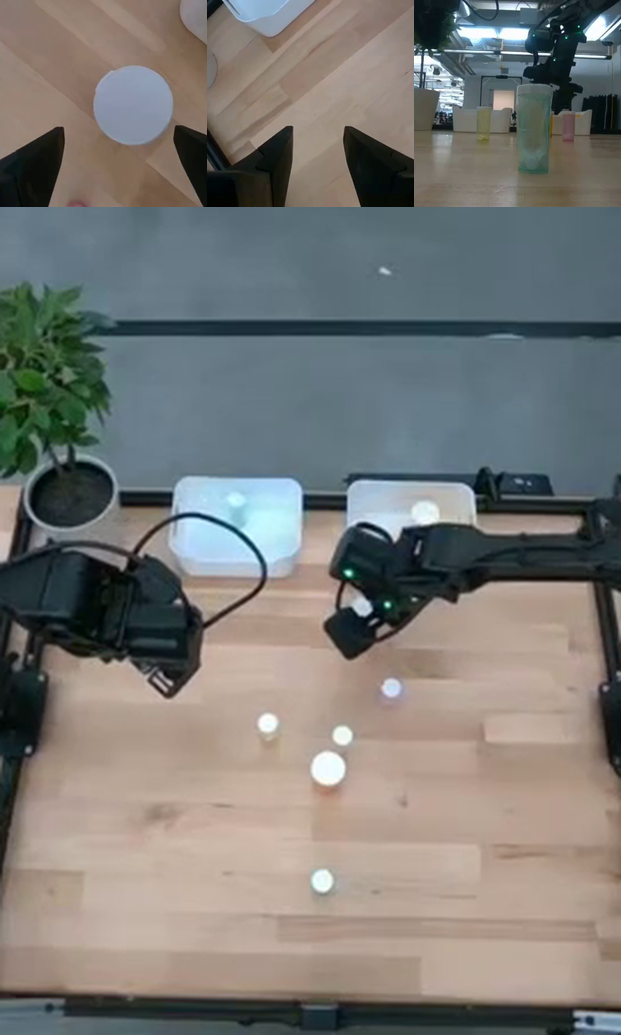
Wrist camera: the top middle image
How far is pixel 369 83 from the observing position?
11.91 inches

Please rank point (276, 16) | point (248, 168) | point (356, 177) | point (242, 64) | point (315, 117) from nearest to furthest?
point (248, 168), point (356, 177), point (276, 16), point (315, 117), point (242, 64)

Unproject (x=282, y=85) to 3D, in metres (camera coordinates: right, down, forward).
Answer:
(-0.049, -0.031, 0.326)

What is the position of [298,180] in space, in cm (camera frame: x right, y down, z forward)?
(-2.1, 13.3, 31.6)

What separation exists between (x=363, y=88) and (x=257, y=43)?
20.3cm

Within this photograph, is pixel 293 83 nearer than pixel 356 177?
No

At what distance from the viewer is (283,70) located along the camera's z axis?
0.326m

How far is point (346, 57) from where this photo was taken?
1.015 ft

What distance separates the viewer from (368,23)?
1.003 ft

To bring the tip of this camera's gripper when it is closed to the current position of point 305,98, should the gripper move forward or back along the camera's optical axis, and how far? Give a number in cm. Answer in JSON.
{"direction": "forward", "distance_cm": 20.9}

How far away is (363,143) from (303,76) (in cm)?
25.0

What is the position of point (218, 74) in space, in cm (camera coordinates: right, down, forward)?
(-17.7, -5.5, 34.7)

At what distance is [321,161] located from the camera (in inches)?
12.25

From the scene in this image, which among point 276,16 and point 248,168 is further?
point 276,16

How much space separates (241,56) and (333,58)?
170mm

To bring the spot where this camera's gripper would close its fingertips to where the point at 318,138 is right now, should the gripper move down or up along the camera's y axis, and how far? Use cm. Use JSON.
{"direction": "down", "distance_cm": 3.8}

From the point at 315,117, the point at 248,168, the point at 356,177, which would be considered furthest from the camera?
the point at 315,117

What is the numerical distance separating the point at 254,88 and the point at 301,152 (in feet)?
0.463

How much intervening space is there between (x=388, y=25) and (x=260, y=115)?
25.9 cm

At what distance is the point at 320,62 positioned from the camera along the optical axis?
12.46 inches

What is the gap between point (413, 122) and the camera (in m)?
0.290

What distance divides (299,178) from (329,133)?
0.304 ft

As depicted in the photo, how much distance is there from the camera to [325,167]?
31.0cm

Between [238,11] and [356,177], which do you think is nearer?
[356,177]

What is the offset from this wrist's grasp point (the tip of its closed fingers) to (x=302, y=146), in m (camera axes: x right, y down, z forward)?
(-0.019, 0.053, 0.207)

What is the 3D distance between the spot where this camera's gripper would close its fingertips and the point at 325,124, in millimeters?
204

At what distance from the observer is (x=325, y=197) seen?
30.8 centimetres
